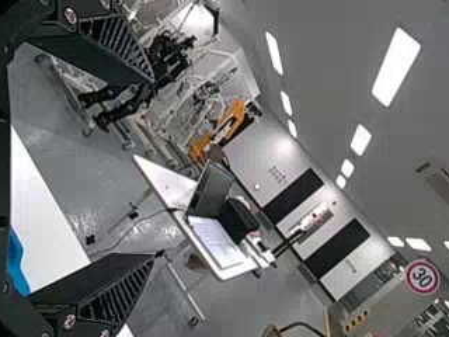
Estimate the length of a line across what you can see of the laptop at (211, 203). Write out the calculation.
Real span ≈ 38.6 cm
Endpoints: (206, 165), (221, 268)
Span in pixels = √((221 - 206)² + (268 - 165)²) = 104 px
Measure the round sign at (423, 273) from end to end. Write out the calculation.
Real span ≈ 46.1 cm
Endpoints: (423, 260), (423, 294)
Span in pixels = 294 - 260 = 34 px
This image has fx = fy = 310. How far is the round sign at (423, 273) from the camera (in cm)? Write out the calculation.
Distance from the camera = focal length · real span / span in pixels = 310 · 46.1 / 34 = 420.3 cm
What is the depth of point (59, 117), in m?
2.57
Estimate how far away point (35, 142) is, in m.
2.04
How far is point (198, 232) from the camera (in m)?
1.12
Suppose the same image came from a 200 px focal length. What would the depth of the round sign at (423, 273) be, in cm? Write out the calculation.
Distance from the camera = focal length · real span / span in pixels = 200 · 46.1 / 34 = 271.2 cm
